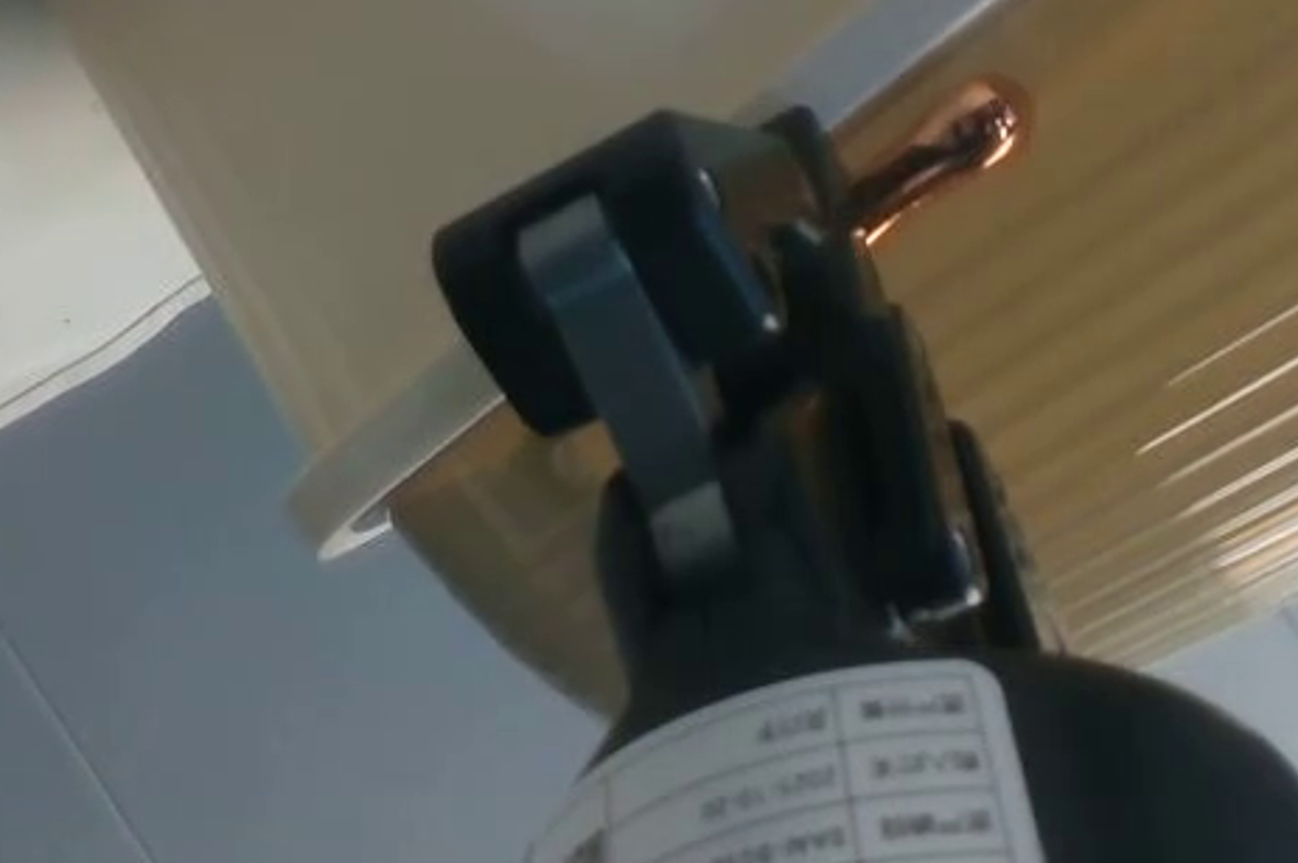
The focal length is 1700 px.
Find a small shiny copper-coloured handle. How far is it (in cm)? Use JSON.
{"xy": [979, 127], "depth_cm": 25.0}
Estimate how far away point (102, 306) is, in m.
0.605
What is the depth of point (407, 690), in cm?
134.1
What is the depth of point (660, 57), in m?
0.268
